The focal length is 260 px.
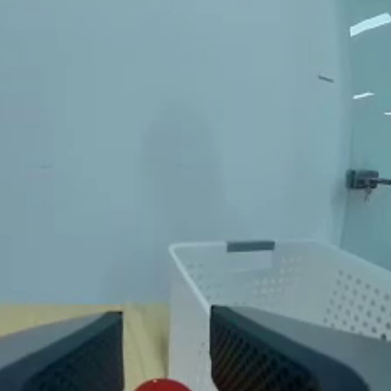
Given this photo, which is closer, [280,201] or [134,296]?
[134,296]

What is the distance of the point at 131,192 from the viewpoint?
820mm

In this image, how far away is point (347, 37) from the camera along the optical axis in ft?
3.306

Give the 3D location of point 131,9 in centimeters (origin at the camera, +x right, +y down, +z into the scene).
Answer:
(-19.6, -59.7, 72.3)

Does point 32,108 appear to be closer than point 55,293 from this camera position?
Yes

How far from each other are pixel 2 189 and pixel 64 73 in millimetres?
403

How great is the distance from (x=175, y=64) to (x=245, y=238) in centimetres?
66.1

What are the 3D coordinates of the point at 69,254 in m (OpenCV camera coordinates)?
(-0.396, 0.193, 0.782)

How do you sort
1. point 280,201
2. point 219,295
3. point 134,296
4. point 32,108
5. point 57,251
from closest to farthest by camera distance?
point 219,295 → point 32,108 → point 57,251 → point 134,296 → point 280,201

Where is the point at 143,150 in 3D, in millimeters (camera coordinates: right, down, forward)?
(-162, -141, 813)

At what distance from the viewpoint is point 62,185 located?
74.5 cm

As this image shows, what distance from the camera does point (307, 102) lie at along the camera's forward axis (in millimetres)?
987

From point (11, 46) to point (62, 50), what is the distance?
163 mm

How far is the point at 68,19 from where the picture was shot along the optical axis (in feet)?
2.182

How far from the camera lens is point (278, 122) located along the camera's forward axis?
0.957m

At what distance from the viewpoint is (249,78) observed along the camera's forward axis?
35.17 inches

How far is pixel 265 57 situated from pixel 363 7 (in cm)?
62.7

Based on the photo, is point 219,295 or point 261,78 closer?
point 219,295

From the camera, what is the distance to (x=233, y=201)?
0.942m

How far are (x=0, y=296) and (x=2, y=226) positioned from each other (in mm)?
250

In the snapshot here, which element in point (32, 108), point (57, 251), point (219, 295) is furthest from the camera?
point (57, 251)

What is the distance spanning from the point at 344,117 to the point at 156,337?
1091mm

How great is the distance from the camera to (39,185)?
72.2cm
